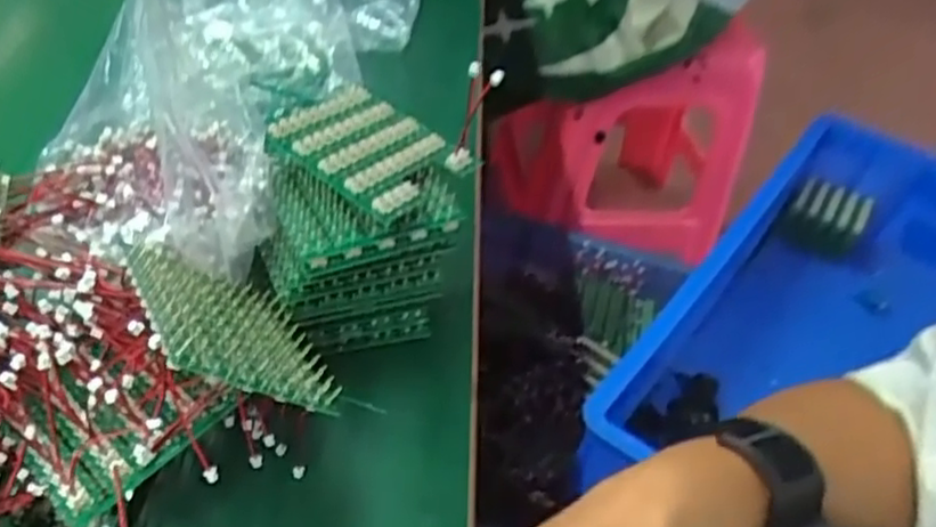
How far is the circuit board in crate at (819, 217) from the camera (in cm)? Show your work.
Edge pixels: (787, 204), (864, 238)
Actual span ≈ 11.2 cm
Span in the image = √((864 - 787)² + (238 - 204)²) = 84 px
Focal length ≈ 790 px
Distance from the camera = focal length × actual span / span in the image = 790 × 11.2 / 84 = 105.3 cm
